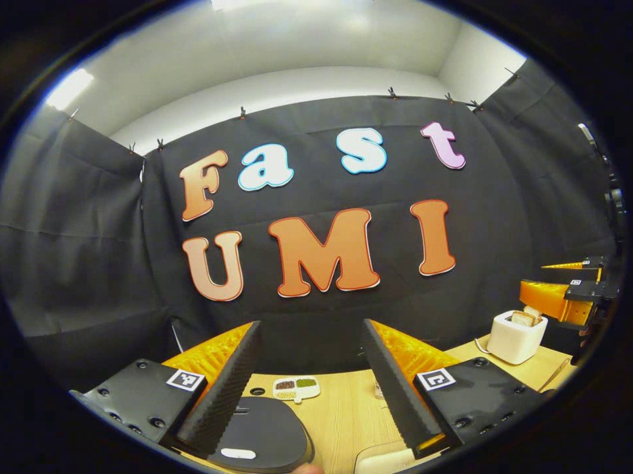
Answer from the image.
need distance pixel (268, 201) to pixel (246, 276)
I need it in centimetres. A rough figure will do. 34 centimetres
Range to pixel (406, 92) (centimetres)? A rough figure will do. 85 centimetres
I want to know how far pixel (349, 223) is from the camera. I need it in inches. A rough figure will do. 28 inches
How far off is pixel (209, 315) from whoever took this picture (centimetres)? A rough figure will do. 84 centimetres
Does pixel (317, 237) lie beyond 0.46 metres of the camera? yes
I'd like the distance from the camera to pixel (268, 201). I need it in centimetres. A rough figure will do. 79 centimetres
